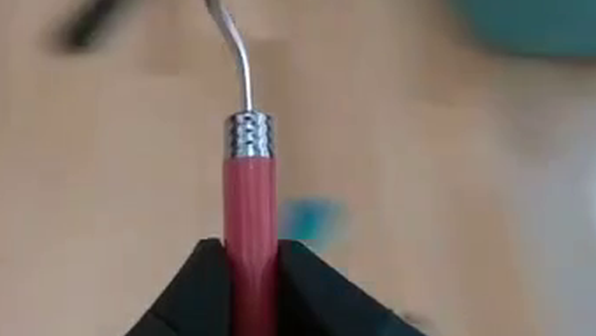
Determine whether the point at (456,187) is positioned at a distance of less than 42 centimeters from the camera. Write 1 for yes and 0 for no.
1
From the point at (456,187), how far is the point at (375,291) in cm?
7.1 centimeters.
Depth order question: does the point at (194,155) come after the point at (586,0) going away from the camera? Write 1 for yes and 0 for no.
0
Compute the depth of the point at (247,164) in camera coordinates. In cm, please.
10.4 centimeters.
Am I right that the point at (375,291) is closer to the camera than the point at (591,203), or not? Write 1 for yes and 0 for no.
1
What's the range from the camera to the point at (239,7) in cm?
28.9 centimeters.
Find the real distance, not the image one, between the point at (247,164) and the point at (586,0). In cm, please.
24.5 centimeters.
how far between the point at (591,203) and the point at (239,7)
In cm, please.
19.8 centimeters.
